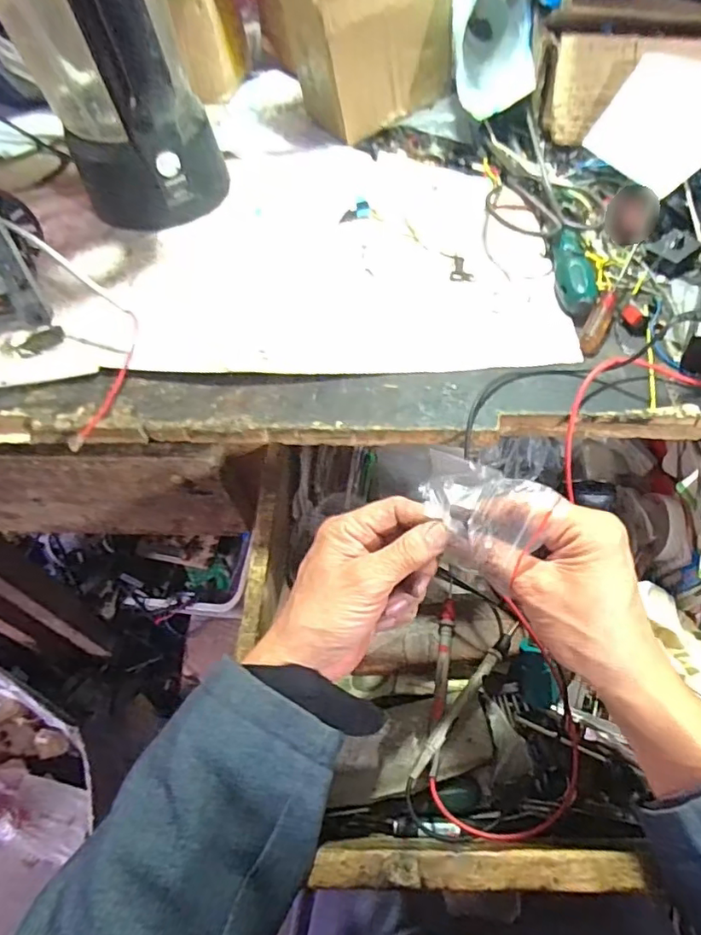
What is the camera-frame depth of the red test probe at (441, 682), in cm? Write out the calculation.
Edge pixels: (450, 585), (431, 776)
True size parallel to the image plane ≈ 15.2 cm
Apparent size = √((450 − 431)² + (776 − 585)²) = 192 px
Focal length ≈ 550 px
Depth = focal length × true size / apparent size = 550 × 15.2 / 192 = 43.5 cm
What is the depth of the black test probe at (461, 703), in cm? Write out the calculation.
Edge pixels: (515, 624), (409, 782)
True size parallel to the image plane ≈ 14.6 cm
Apparent size = √((515 − 409)² + (782 − 624)²) = 190 px
Depth = focal length × true size / apparent size = 550 × 14.6 / 190 = 42.3 cm
